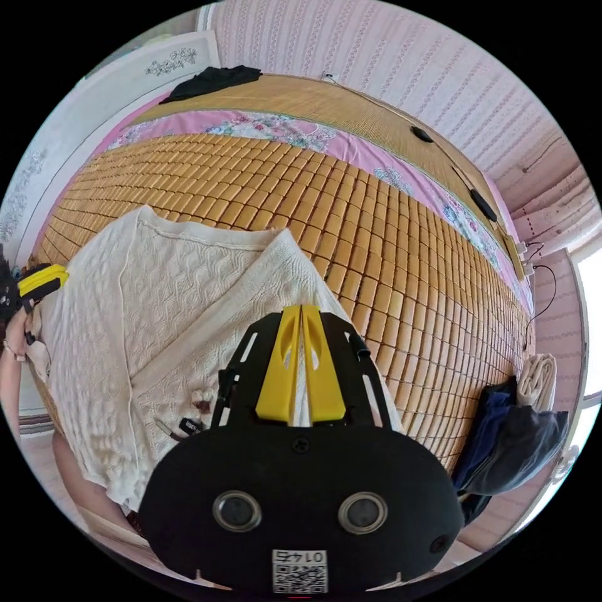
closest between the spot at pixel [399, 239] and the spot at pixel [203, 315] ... The spot at pixel [203, 315]
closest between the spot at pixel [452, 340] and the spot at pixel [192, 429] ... The spot at pixel [192, 429]
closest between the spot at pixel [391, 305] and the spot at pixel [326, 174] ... The spot at pixel [391, 305]
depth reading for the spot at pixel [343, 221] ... 27 cm
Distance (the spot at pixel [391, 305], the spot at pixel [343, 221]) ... 15 cm
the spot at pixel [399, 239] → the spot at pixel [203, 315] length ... 34 cm
